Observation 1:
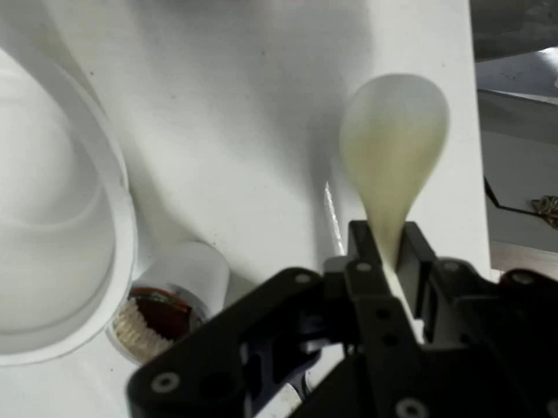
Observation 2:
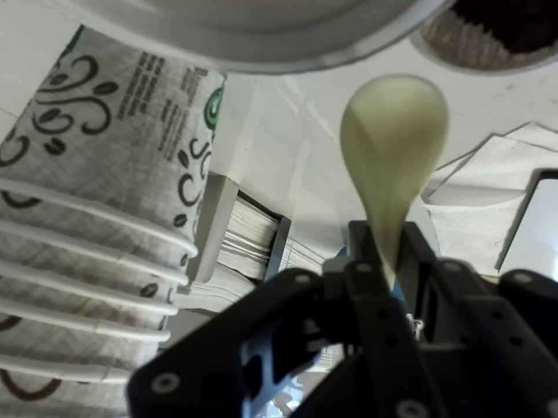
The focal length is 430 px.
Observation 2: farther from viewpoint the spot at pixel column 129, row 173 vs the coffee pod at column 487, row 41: the spot at pixel column 129, row 173
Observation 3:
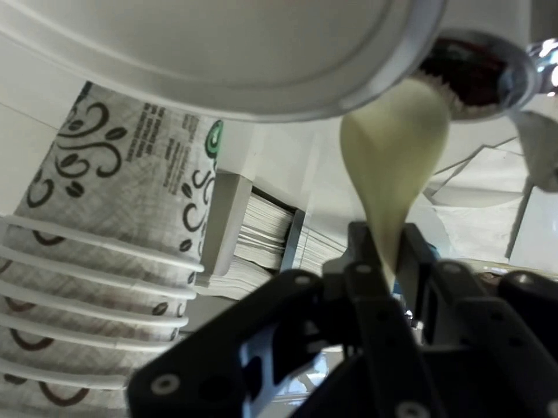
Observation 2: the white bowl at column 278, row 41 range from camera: 136 mm
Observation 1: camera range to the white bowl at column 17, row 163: 207 mm
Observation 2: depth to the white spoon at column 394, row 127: 151 mm
